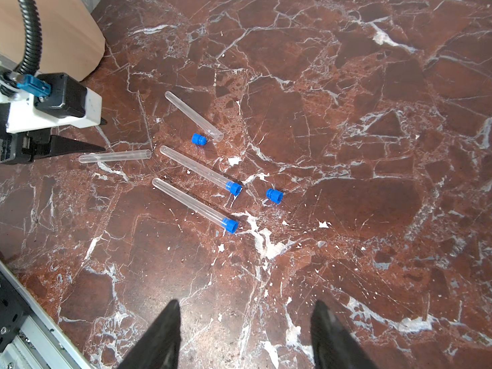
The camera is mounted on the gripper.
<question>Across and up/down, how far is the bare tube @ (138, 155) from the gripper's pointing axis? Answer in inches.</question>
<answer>The sideways and vertical offset from the gripper's axis to the bare tube @ (138, 155) is 7.4 inches to the left and 2.0 inches down.</answer>
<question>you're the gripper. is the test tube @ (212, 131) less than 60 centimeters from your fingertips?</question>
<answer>yes</answer>
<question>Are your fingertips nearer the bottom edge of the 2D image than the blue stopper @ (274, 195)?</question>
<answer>Yes.</answer>
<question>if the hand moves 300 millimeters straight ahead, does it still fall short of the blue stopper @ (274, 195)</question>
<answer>no</answer>
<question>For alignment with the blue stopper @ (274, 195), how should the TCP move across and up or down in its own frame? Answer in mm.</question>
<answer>The in-plane displacement from the gripper axis to the blue stopper @ (274, 195) amounts to 40 millimeters to the right and 68 millimeters down.</answer>
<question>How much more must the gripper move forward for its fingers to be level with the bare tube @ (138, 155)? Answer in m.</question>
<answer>Looks like 0.311 meters.</answer>
